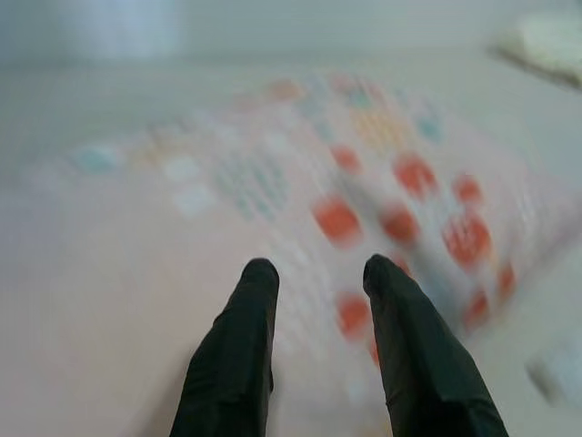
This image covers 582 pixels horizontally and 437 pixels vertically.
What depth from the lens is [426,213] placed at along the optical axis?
259mm

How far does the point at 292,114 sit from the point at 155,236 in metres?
0.164

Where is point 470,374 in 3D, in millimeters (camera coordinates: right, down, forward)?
(31, 28, 66)

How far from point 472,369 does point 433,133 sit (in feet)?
0.942

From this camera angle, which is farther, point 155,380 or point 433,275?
point 433,275

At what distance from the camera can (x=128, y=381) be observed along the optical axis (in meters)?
0.162

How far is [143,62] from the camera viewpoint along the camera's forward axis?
31.30 inches

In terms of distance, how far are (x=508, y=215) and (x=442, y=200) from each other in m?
0.063

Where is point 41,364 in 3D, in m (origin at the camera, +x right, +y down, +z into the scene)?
(-0.111, 0.064, 0.161)

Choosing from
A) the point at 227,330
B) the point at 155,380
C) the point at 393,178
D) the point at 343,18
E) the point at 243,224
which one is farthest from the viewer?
the point at 343,18

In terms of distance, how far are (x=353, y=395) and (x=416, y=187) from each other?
0.149 meters

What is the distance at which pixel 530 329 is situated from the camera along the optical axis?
0.350 metres

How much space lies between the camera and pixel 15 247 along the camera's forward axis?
8.04 inches

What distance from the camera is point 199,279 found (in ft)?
0.635

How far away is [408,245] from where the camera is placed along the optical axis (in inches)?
9.48

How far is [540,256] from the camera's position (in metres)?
0.310

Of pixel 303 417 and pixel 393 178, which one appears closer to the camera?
pixel 303 417

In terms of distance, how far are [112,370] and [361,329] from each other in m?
0.127

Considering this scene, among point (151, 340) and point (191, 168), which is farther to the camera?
point (191, 168)

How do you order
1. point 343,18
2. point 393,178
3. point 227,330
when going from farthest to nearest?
point 343,18 > point 393,178 > point 227,330

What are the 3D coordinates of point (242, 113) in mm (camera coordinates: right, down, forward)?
(-48, -93, 330)

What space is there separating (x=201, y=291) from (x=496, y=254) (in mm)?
210

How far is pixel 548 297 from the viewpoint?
1.236 ft
